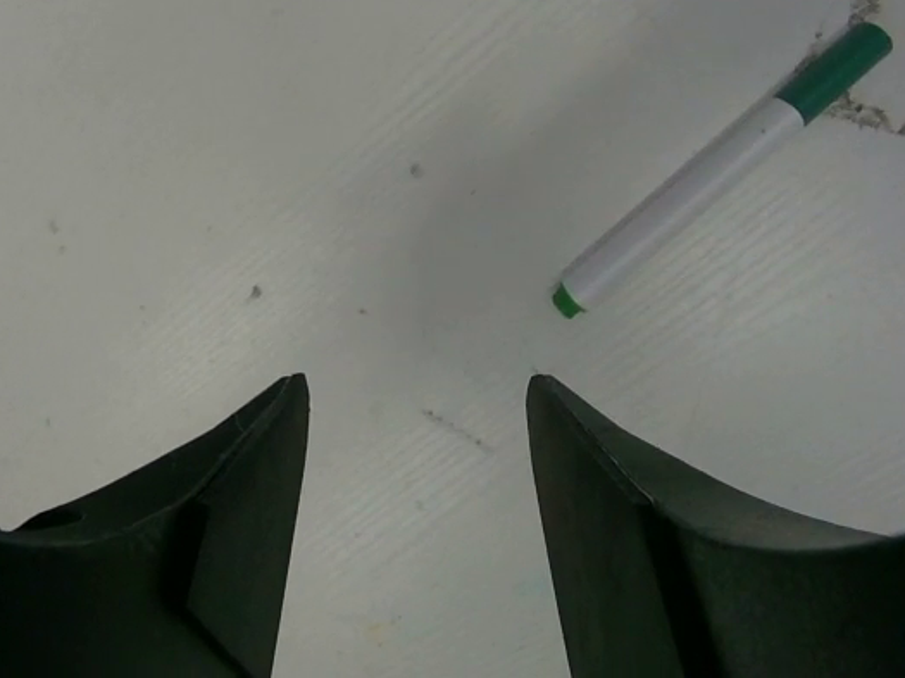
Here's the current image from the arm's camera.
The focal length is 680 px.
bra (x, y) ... Not in view
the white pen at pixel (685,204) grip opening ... 15 millimetres
